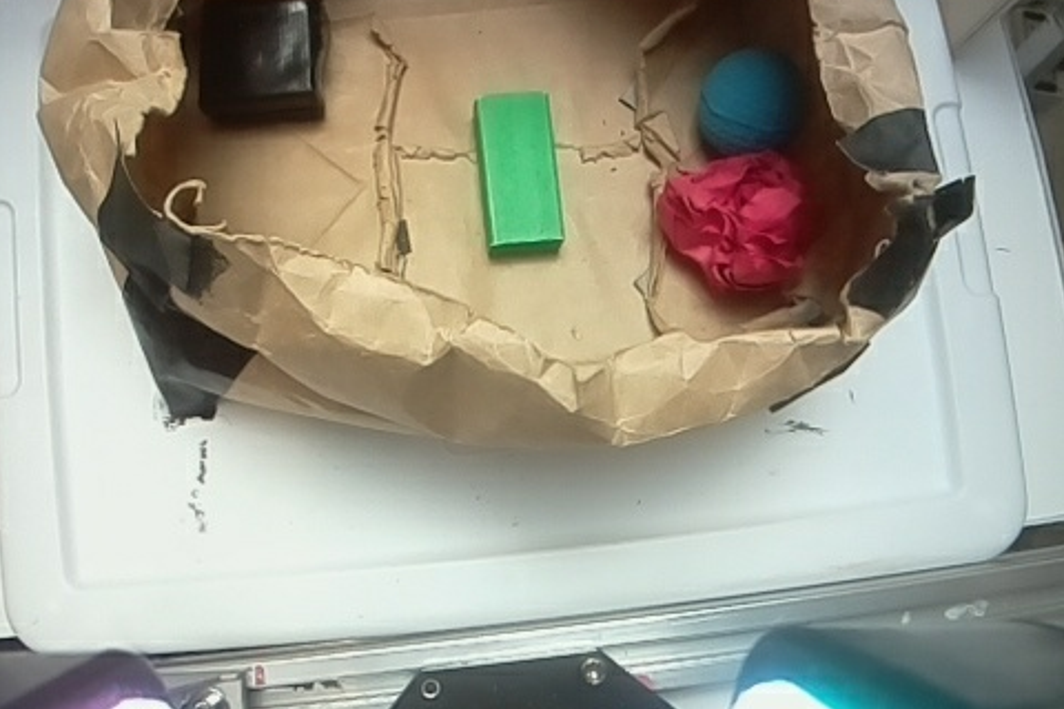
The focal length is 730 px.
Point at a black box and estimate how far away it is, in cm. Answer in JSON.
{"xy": [262, 54], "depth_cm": 28.2}
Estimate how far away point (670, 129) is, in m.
0.288
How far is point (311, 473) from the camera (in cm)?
28.7
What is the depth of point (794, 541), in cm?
27.5
